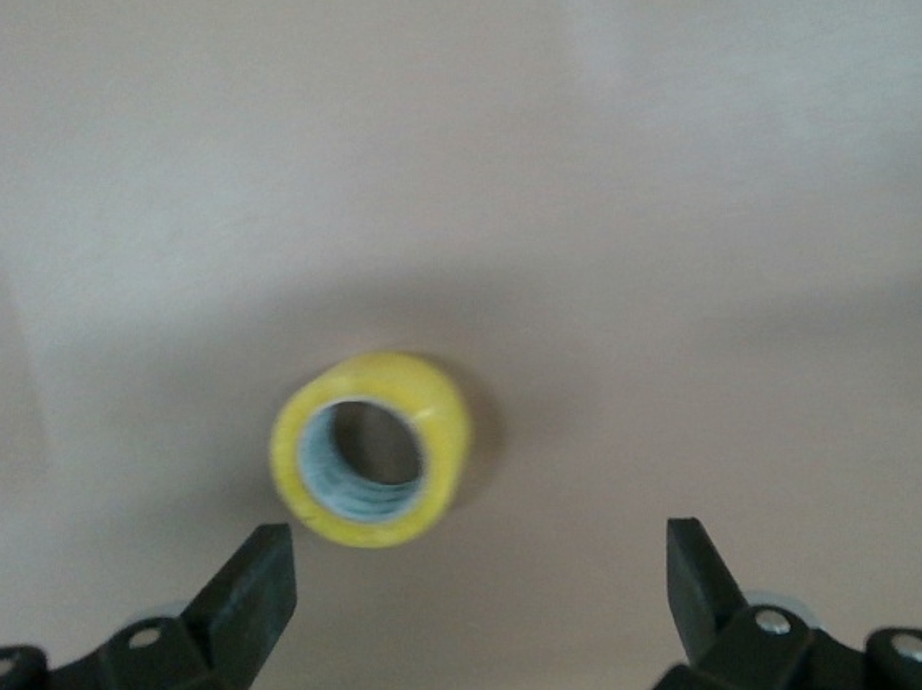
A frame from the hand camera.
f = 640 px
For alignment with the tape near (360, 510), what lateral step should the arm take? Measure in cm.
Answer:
Left: 8.6 cm
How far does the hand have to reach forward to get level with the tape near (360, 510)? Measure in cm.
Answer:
Roughly 20.5 cm
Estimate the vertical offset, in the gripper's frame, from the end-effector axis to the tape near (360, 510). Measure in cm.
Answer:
Down: 9.1 cm
